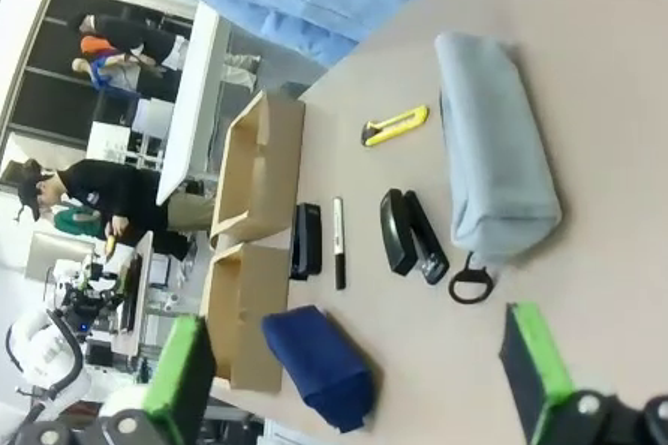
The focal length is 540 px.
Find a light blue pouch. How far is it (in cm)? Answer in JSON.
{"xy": [495, 147], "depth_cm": 41.5}
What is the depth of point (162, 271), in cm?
479.0
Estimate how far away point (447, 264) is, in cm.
53.3
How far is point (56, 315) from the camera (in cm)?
110.3
